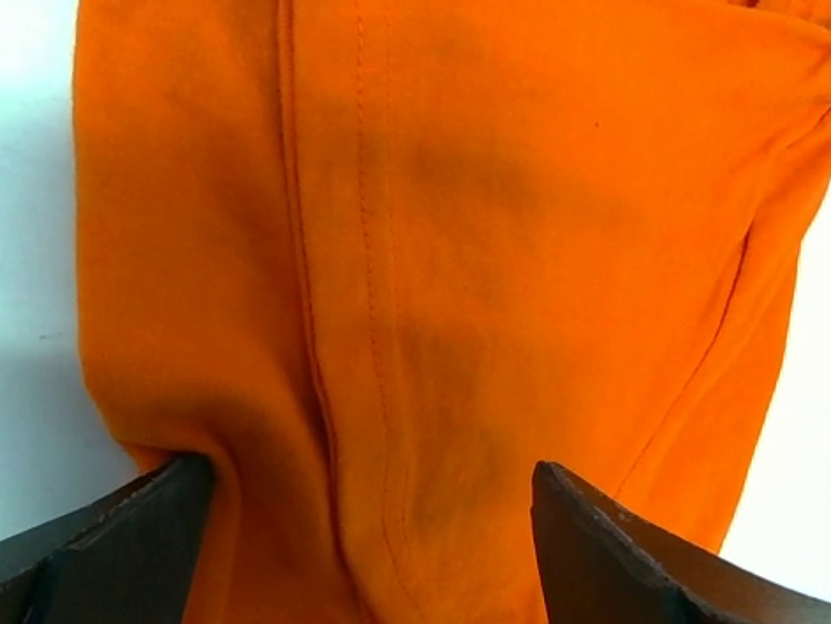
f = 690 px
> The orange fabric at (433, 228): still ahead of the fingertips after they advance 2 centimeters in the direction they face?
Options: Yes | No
Yes
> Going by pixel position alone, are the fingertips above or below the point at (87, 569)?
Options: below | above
above
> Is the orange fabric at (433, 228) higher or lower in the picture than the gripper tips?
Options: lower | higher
higher
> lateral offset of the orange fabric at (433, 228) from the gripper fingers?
15 millimeters to the right
